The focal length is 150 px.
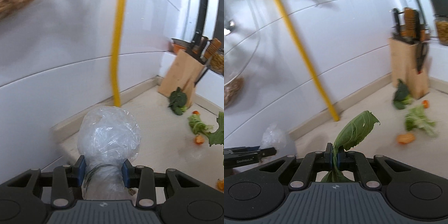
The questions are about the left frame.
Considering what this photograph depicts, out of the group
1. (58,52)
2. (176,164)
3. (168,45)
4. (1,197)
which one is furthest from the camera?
(168,45)

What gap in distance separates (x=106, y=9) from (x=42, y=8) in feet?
0.494

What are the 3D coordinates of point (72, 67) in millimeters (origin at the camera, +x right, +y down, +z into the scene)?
(-79, -92, 277)

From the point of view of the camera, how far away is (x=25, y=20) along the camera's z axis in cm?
15.7

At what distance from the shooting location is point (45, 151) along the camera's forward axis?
315 millimetres

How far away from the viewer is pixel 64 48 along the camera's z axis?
0.242 meters

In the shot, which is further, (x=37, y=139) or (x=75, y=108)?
(x=75, y=108)

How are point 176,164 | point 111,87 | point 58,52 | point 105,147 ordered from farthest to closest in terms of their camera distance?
point 111,87, point 176,164, point 58,52, point 105,147

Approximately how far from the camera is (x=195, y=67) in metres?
0.455

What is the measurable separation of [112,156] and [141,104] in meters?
0.405

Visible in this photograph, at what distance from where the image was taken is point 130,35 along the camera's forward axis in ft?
1.231

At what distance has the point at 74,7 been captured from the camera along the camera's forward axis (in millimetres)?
208

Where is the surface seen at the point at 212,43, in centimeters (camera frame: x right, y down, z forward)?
(34.1, -24.1, 36.9)

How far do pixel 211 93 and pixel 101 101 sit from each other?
1.660 feet

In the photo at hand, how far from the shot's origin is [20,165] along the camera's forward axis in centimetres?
26.5

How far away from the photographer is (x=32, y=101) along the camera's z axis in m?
0.236

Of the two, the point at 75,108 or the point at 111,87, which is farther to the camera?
the point at 111,87

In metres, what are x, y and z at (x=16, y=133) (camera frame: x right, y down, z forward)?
(-0.181, 0.038, 0.232)

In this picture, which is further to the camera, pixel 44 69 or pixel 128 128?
pixel 44 69

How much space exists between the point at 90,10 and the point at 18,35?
15.0 cm

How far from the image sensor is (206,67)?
1.437 feet

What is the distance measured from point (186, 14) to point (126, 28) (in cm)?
52.7

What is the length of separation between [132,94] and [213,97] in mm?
391
